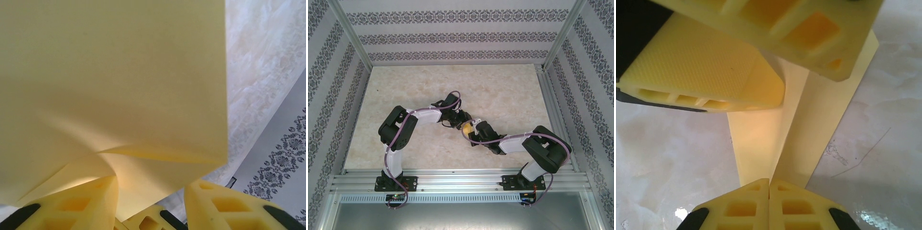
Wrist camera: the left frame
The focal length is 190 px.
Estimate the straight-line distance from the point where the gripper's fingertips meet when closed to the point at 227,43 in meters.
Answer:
0.11

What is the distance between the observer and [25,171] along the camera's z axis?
0.08m

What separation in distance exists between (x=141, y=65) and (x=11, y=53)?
0.163 feet

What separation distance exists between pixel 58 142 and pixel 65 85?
0.03 meters

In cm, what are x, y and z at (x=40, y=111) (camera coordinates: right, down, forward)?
(-3.9, -0.2, 6.7)

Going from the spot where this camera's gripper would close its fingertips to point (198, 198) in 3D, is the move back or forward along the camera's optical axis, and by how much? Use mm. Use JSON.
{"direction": "back", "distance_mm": 24}

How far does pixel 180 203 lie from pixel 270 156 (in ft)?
1.33

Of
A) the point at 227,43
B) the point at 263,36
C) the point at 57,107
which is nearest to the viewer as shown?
the point at 57,107

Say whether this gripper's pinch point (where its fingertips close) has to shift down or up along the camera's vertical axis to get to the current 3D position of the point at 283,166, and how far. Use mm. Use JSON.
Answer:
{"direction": "down", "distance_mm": 107}

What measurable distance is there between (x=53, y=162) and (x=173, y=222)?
3.07 inches

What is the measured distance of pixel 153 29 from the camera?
8.1 cm

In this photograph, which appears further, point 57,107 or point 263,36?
point 263,36

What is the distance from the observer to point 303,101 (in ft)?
1.59

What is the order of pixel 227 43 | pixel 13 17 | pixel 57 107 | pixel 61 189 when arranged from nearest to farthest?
pixel 13 17, pixel 57 107, pixel 61 189, pixel 227 43

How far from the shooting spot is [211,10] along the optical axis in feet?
0.32

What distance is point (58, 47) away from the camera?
2.38 inches

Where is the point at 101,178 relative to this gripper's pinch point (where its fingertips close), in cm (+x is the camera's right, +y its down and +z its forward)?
(-2.3, -0.6, -0.9)

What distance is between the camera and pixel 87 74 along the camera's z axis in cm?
7.2

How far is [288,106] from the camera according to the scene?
1.654ft

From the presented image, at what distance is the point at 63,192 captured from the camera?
0.234ft

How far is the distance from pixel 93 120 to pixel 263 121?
402 millimetres

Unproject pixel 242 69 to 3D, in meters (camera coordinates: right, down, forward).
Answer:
(0.085, -0.043, 0.171)

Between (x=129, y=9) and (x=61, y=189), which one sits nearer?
(x=129, y=9)

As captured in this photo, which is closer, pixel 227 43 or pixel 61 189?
pixel 61 189

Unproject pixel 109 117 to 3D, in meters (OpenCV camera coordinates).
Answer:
(-0.019, 0.000, 0.089)

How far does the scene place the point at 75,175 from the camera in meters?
0.10

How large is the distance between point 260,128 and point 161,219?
0.38 metres
